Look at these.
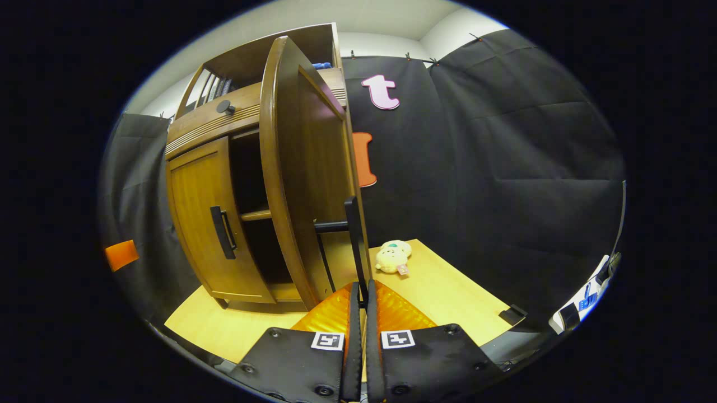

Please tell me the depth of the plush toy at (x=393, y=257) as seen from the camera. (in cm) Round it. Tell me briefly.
About 73 centimeters.
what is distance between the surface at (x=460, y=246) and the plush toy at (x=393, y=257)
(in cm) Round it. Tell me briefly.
I get 57 centimeters.
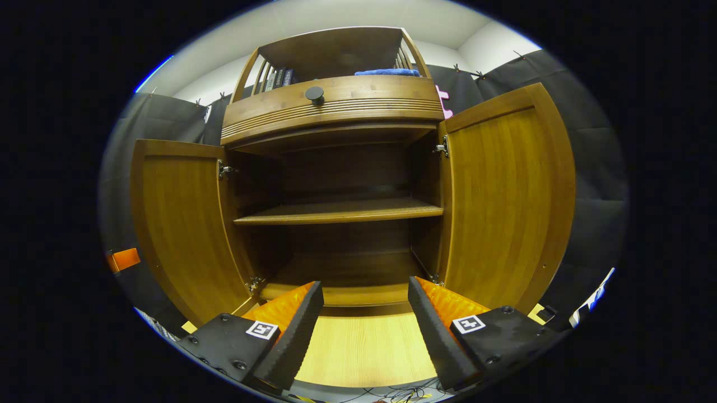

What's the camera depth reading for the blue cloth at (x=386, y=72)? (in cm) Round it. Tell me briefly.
It's 35 centimeters away.
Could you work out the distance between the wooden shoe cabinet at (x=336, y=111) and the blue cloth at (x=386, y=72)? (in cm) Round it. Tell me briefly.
Best guess: 22 centimeters.
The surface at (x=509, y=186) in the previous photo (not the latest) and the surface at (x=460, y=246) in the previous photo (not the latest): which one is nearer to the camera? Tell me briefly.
The surface at (x=509, y=186) in the previous photo (not the latest) is closer.
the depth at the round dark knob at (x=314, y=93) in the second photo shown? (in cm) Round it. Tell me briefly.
It's 29 centimeters away.
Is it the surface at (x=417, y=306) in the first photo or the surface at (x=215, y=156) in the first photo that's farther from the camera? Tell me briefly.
the surface at (x=417, y=306) in the first photo
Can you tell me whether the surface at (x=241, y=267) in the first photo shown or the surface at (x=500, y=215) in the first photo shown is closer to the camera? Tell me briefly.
That's the surface at (x=241, y=267) in the first photo shown.
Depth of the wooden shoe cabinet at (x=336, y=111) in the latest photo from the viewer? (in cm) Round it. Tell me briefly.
33 centimeters.
